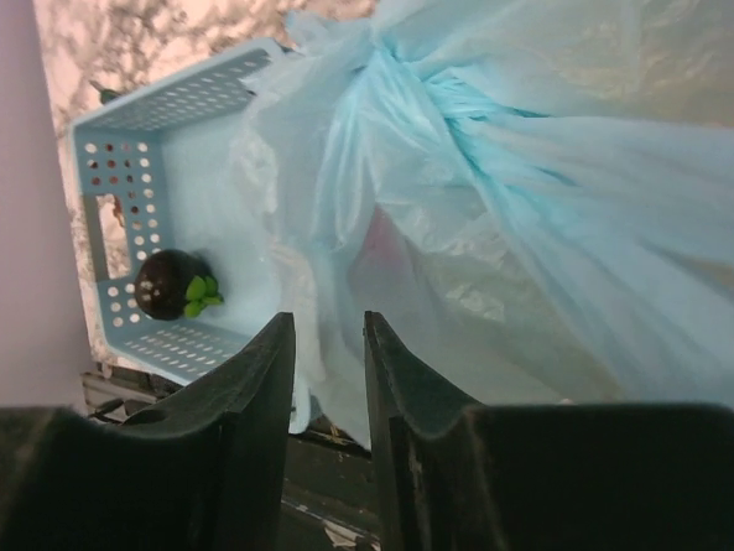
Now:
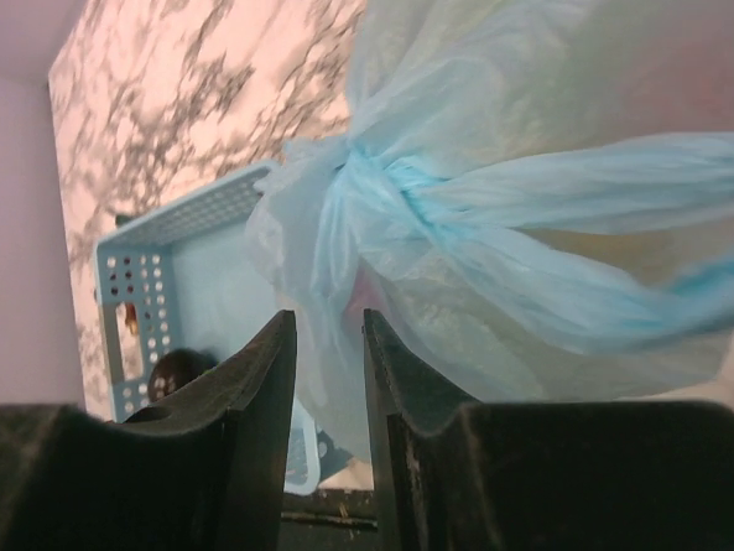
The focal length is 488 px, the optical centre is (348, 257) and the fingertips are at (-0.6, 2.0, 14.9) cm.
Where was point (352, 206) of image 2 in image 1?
[371, 133]
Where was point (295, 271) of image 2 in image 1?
[291, 215]
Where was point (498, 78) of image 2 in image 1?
out of view
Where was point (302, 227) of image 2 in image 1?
[302, 156]
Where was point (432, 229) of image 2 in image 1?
[488, 184]
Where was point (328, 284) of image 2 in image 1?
[332, 235]
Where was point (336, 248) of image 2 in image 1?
[344, 188]
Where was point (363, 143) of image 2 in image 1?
[395, 38]
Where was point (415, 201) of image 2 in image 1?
[466, 137]
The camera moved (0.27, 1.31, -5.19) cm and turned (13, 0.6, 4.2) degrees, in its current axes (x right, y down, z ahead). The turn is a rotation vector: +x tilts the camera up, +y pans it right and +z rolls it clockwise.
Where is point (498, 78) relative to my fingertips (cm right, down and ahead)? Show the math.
In image 1: out of view, so can't triangulate
Estimated depth: about 15.1 cm
Right of the camera = (x - centre x) * depth / focal length = (498 - 348) * 15.1 / 488 = 4.6 cm
Down from the camera = (y - centre y) * depth / focal length = (78 - 257) * 15.1 / 488 = -5.5 cm
Offset = (right, down, depth) - fingertips = (4.6, -5.5, 15.1) - (-0.6, 2.0, 14.9) = (5.2, -7.5, 0.2) cm
If I closed now, would that point be between the fingertips? no
